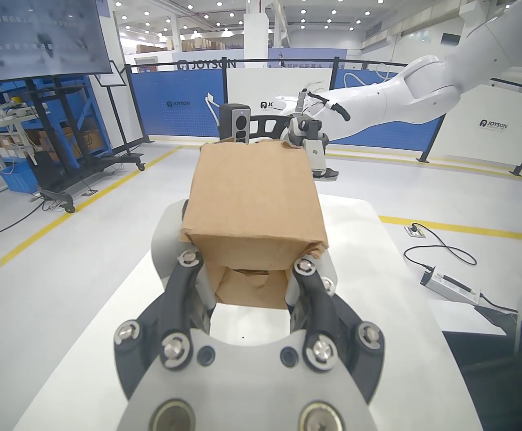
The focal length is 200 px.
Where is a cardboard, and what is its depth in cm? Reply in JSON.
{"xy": [254, 216], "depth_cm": 9.3}
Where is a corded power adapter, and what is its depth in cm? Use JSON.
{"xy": [446, 286], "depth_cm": 97.6}
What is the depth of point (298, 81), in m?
2.469
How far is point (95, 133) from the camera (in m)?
2.467
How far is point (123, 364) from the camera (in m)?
0.060
